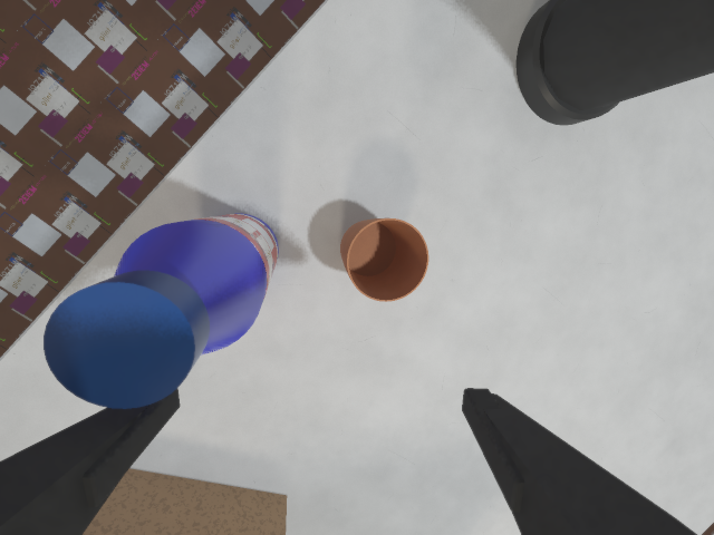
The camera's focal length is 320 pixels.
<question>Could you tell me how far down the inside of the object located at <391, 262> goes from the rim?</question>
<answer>53 millimetres.</answer>
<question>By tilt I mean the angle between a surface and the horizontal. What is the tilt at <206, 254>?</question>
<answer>69 degrees.</answer>
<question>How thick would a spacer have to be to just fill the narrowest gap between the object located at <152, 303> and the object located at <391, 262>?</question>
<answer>41 millimetres.</answer>
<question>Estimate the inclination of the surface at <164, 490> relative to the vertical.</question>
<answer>0 degrees.</answer>
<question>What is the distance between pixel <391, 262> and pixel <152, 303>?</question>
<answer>188 millimetres.</answer>
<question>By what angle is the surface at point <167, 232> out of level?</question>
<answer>69 degrees.</answer>
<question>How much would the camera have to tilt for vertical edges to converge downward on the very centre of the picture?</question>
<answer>15 degrees.</answer>
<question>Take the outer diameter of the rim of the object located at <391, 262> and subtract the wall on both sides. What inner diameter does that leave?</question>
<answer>48 millimetres.</answer>
